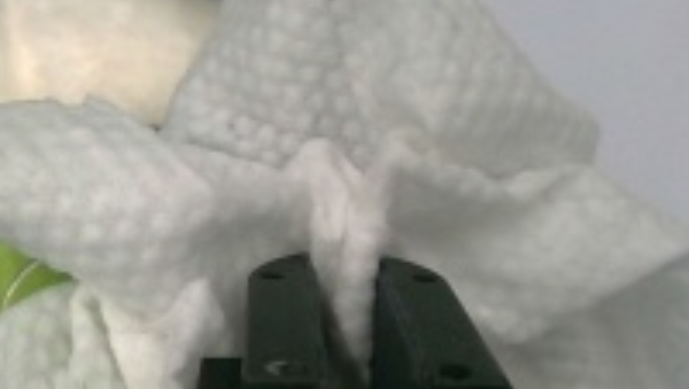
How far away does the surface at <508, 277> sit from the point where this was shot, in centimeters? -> approximately 11.8 centimeters
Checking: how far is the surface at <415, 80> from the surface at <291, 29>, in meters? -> approximately 0.023 meters
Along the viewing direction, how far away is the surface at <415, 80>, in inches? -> approximately 4.4 inches
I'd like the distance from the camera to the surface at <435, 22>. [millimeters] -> approximately 113 millimeters
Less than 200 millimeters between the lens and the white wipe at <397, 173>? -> yes
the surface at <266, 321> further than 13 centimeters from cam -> no
